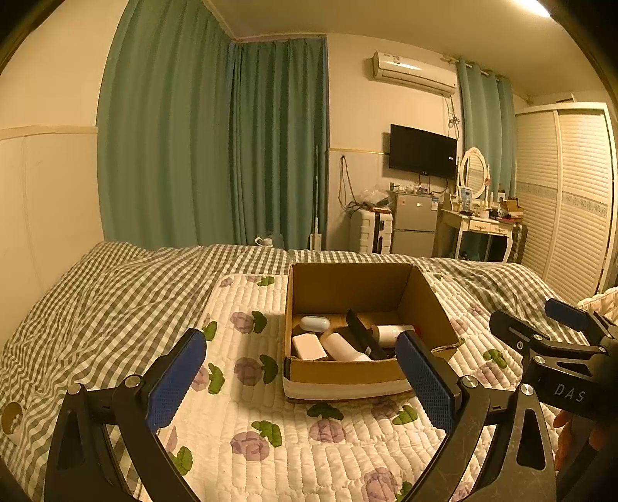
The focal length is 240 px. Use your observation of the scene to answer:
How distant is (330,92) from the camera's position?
181.9cm

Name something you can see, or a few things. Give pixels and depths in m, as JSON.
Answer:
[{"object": "white rectangular block", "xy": [309, 346], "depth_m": 0.345}, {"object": "open brown cardboard box", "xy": [348, 371], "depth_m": 0.237}, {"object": "white cylindrical bottle", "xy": [344, 348], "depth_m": 0.332}, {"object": "grey-and-white checked bedspread", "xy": [97, 301], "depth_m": 0.302}, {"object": "pale blue oval case", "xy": [315, 323], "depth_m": 0.371}]

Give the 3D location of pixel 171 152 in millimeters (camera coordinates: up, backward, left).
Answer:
(640, -1106, 736)

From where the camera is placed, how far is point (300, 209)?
2.264m

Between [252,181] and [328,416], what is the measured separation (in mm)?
2215

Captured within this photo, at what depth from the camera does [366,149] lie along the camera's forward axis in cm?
197.8

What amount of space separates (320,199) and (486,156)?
6.242ft

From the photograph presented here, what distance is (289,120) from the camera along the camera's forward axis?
193.3 cm

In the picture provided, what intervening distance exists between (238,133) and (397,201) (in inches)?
61.96

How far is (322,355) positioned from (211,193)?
1731 mm

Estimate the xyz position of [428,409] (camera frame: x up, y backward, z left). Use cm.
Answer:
(-5.6, -6.9, -4.9)

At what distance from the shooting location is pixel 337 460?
0.656 feet

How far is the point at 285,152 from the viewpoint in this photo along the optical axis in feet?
6.805

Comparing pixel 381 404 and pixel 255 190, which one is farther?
pixel 255 190

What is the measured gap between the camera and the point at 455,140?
5.782 feet

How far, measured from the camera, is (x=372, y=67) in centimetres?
166.6

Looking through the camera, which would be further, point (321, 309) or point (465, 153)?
point (465, 153)
